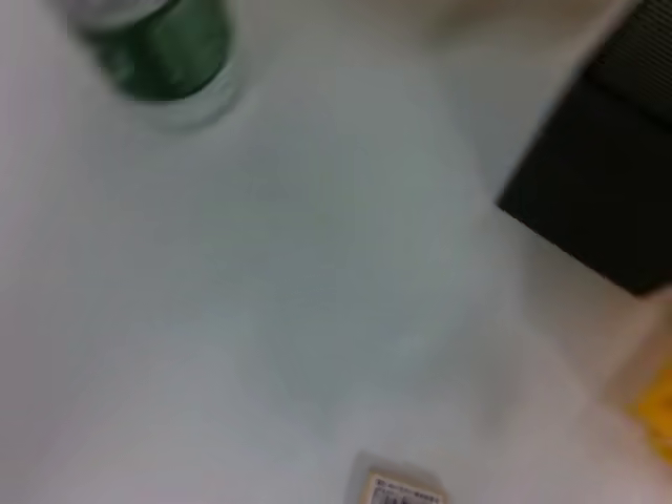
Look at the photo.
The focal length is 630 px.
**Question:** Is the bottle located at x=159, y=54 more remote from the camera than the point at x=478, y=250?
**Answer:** no

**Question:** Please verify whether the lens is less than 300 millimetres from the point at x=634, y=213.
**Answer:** yes

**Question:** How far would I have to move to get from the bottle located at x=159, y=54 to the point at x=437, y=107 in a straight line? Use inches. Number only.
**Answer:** 4.8

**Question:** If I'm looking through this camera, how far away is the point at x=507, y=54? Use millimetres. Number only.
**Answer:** 289

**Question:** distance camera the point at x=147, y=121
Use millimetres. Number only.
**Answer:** 288

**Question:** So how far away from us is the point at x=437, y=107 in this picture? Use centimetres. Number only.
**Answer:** 28.4

